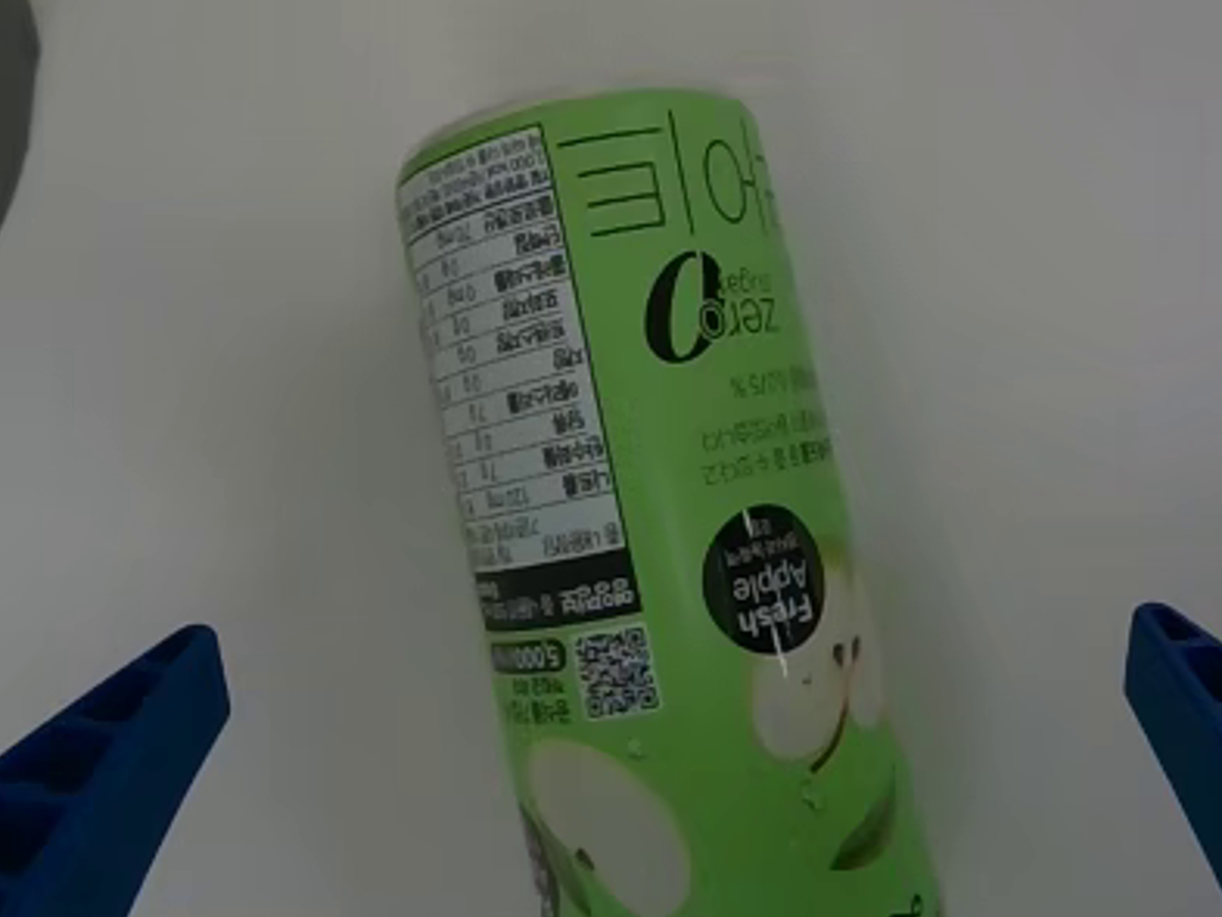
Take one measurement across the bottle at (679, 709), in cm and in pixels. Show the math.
True size ≈ 5.9 cm
Opposite edges: (505, 748), (878, 665)
Size in the image = sqrt((878 - 505)^2 + (748 - 665)^2) = 382 px
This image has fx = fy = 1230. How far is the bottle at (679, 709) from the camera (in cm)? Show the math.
Depth = focal length * true size / size in the image = 1230 * 5.9 / 382 = 19.0 cm
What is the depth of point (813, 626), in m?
0.181
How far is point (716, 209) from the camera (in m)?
0.189
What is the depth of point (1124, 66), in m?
0.227
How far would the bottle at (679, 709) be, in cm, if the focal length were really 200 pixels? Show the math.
Depth = focal length * true size / size in the image = 200 * 5.9 / 382 = 3.1 cm
